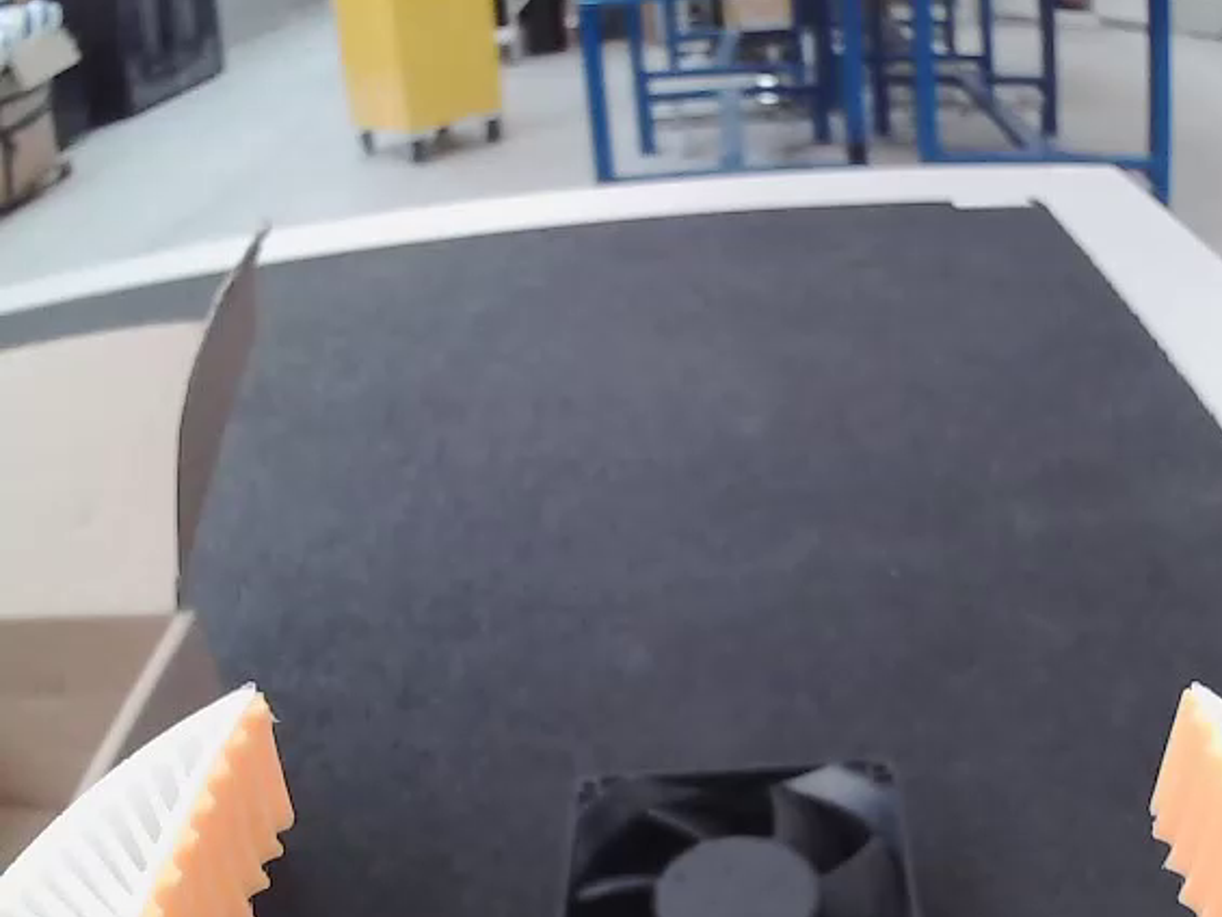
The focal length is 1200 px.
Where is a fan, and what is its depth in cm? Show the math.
Pixel: (745, 902)
Endpoints: (564, 911), (910, 889)
Size in pixels = sqrt((910 - 564)**2 + (911 - 889)**2) = 347 px
True size ~ 9.2 cm
Distance from the camera = focal length * true size / size in pixels = 1200 * 9.2 / 347 = 31.8 cm
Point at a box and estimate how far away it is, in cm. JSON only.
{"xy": [85, 537], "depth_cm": 34.4}
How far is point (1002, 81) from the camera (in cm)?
369.8
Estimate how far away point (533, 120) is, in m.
4.503
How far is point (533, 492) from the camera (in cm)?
56.1
